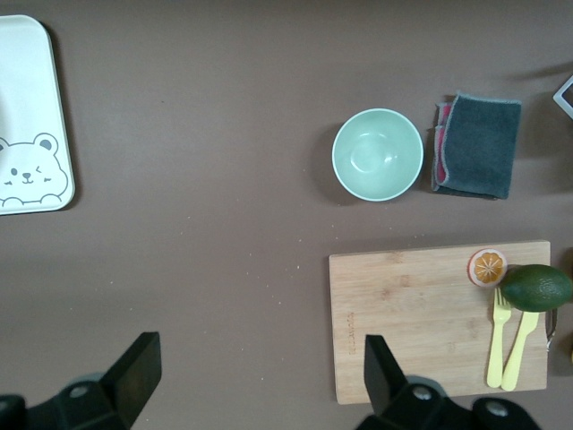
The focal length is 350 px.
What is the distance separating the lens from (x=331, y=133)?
0.503 meters

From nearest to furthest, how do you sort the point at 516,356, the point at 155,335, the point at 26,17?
1. the point at 155,335
2. the point at 26,17
3. the point at 516,356

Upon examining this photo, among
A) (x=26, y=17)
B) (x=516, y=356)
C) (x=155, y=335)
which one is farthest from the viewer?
(x=516, y=356)

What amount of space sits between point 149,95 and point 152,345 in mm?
444

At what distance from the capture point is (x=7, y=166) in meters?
0.501

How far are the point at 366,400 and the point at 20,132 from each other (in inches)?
25.83

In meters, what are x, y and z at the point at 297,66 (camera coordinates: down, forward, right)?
(-0.213, 0.492, 0.013)

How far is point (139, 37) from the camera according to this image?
0.485 meters

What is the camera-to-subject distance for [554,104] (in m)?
0.501

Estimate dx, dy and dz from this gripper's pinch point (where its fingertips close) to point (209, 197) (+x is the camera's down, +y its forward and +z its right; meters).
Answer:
(-0.088, 0.349, -0.107)

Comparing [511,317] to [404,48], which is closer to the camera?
[404,48]

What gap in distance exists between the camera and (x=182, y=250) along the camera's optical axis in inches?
20.56

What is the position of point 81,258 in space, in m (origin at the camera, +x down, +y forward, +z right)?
(0.064, 0.522, -0.316)

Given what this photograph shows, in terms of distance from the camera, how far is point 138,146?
503 mm

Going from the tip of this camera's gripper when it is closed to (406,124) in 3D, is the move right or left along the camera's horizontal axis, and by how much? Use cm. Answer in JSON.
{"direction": "right", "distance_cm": 16.4}

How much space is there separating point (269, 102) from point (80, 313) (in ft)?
1.420

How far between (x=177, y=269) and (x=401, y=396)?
1.538 ft

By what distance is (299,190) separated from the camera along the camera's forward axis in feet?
1.682

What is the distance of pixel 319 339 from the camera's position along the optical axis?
1.775ft

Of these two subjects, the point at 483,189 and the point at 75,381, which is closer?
the point at 483,189

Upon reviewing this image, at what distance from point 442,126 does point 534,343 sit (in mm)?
365

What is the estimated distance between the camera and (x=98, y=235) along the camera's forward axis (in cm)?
51.8

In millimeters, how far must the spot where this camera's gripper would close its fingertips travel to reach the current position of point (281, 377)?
432

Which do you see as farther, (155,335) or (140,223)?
(140,223)

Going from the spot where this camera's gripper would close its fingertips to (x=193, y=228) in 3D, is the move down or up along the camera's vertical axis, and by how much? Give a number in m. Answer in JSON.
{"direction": "up", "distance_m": 0.041}

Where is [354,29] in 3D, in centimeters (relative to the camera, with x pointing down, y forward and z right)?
(-26.5, 48.7, 9.3)

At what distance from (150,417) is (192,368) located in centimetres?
11.0
